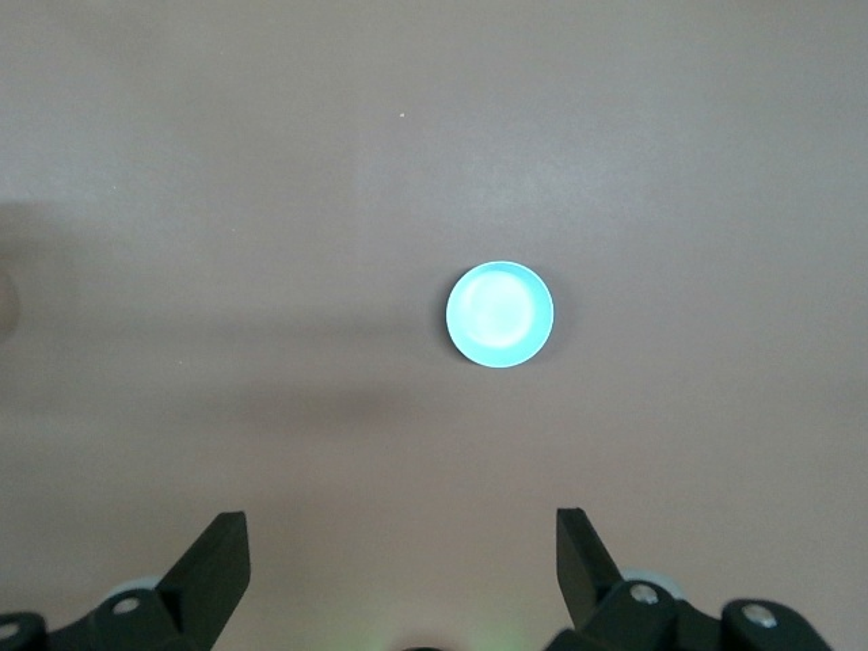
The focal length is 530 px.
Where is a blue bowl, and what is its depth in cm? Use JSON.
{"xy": [498, 305], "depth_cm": 60.0}
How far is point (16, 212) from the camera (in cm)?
60.8
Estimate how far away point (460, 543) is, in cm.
67.4
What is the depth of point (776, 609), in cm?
9.5
